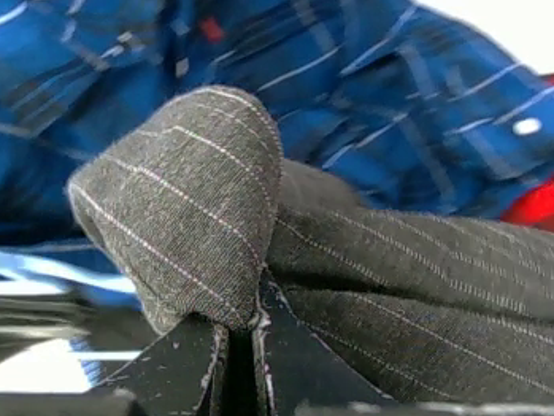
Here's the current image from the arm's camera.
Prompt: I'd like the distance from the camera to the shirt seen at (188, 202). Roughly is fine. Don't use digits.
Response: eleven centimetres

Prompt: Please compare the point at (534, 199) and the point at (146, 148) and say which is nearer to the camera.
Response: the point at (146, 148)

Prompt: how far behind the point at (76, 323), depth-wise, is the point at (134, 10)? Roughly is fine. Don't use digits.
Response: thirteen centimetres

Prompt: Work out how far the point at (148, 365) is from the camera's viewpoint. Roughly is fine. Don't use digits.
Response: nine centimetres

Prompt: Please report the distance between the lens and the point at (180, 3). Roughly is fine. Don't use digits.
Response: thirty-nine centimetres

